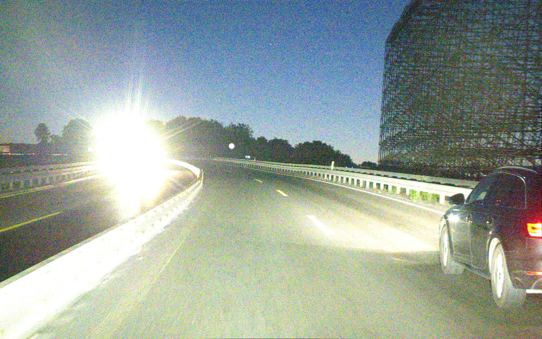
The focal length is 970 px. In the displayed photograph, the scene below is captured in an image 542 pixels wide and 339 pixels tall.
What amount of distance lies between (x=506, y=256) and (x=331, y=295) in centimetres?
194

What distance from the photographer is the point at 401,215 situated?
25.0 metres

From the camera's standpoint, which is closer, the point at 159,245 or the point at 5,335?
the point at 5,335

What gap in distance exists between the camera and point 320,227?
2037 cm

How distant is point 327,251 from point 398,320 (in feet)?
21.1

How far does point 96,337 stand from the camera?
8.08 m

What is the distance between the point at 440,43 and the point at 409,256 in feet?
200

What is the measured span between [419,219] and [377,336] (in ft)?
50.6

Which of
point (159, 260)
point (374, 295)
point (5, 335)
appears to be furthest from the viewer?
point (159, 260)

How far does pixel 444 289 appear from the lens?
11.2 meters

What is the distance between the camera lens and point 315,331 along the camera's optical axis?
8.37m

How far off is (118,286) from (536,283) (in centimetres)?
484

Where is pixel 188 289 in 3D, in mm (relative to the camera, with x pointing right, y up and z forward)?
(-914, -1381, 10913)

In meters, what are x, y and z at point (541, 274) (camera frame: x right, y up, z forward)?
(2.41, -0.96, 8.59)

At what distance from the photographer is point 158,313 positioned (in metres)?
9.31

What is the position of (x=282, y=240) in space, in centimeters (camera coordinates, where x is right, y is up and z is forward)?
(25, -132, 1724)

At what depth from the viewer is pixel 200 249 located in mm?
15505

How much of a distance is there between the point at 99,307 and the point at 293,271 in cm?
360

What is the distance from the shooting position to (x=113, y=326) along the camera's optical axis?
8.51 meters

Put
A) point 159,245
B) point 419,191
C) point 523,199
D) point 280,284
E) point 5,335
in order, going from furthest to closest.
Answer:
point 419,191 → point 159,245 → point 280,284 → point 523,199 → point 5,335

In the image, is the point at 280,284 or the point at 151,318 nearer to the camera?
the point at 151,318

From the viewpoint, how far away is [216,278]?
39.1 feet
